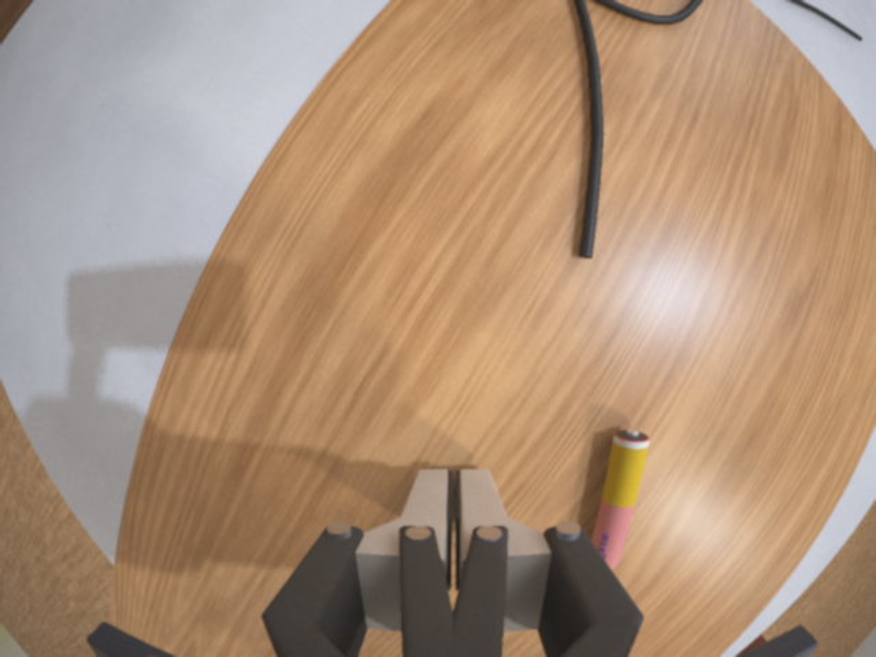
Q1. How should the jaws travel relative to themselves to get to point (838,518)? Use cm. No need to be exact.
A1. right: 21 centimetres, down: 5 centimetres and forward: 1 centimetre

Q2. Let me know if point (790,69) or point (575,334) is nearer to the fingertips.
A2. point (575,334)

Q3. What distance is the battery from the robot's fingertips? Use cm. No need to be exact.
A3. around 5 centimetres

